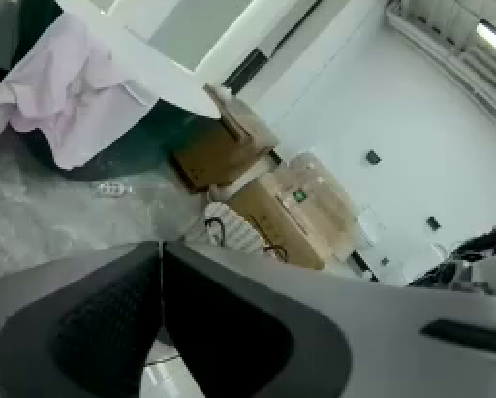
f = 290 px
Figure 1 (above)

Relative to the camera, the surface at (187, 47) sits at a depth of 6 feet.
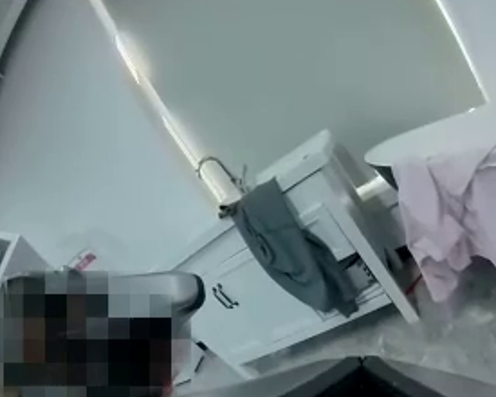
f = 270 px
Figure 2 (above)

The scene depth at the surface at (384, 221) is 4 feet.
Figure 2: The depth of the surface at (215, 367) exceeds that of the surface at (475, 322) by 4 feet.
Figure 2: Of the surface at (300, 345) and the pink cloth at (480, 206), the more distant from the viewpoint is the surface at (300, 345).
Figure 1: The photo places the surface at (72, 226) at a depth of 3 feet.
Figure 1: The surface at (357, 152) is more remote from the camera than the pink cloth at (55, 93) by 11 feet.
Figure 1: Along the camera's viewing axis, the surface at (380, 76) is 12 feet out.
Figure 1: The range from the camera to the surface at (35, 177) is 3 feet.
